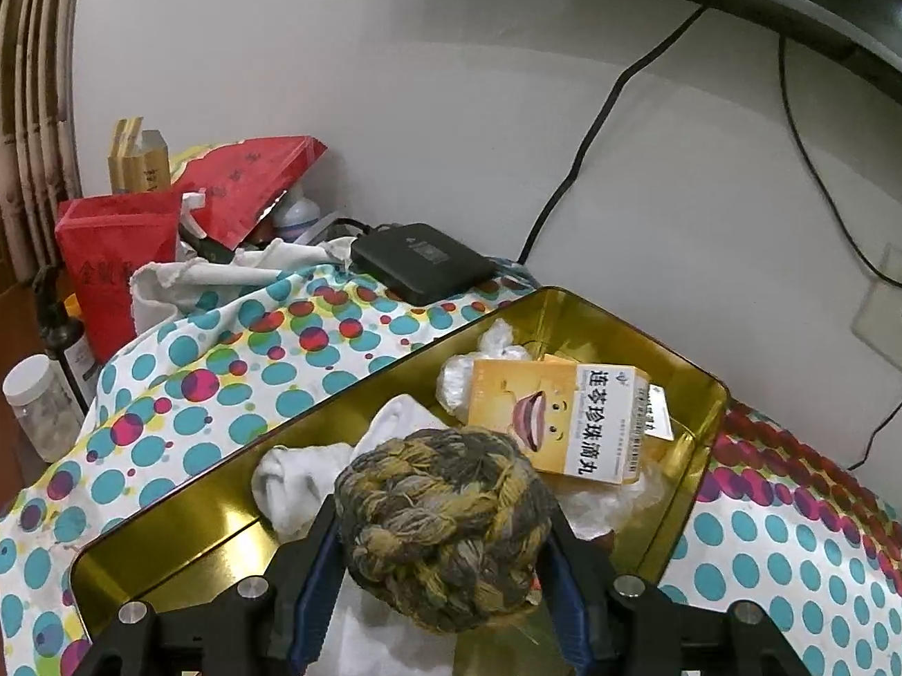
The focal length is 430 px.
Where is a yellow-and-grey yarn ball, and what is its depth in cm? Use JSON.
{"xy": [443, 513], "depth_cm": 8.2}
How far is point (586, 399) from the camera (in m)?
0.178
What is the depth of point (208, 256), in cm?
37.2
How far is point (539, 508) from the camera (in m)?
0.091
